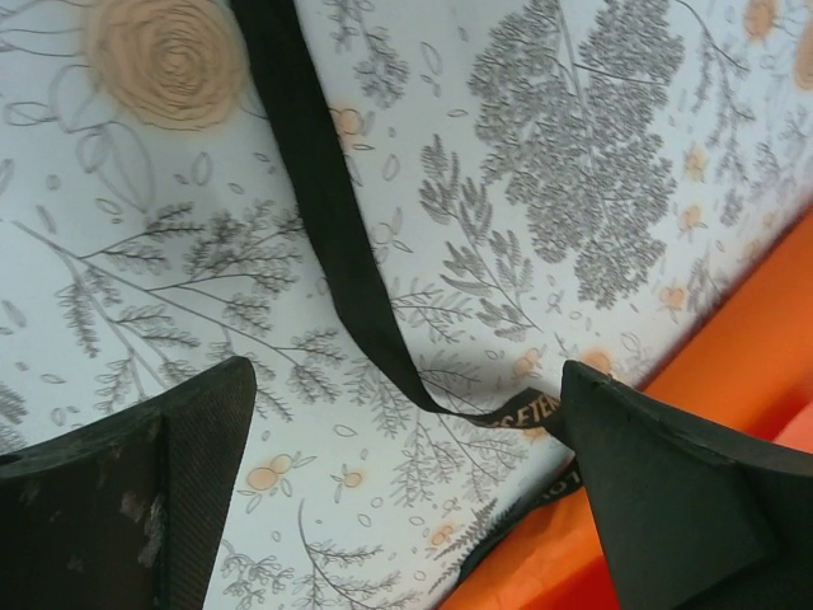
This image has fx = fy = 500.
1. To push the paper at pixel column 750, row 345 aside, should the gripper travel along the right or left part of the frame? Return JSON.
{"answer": "right"}
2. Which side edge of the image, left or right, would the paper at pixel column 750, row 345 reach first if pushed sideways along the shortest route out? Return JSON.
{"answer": "right"}
